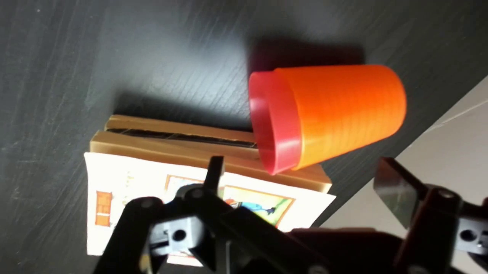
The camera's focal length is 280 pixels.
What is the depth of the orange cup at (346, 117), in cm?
20.4
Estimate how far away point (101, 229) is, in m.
0.249
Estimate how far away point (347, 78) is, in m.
0.196
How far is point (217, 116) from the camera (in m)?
0.253
